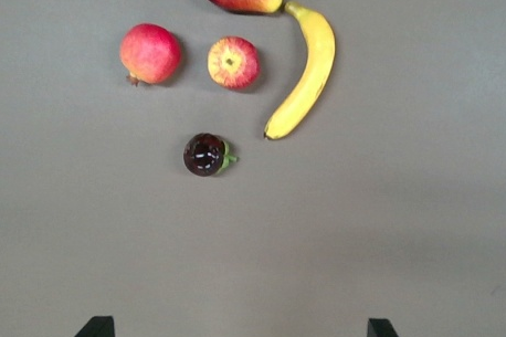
Along the camera's left-right direction, which way would the banana have to move to get closer to the red fruit located at (149, 52): left or right?
Left.

Suppose an object were set at the exact midpoint of the banana and the red fruit located at (149, 52). Would it show up left of the banana in the image?
Yes.

Using top-left origin pixel coordinates, which of the banana or the apple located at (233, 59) has the minimum vertical coordinate?
The apple.

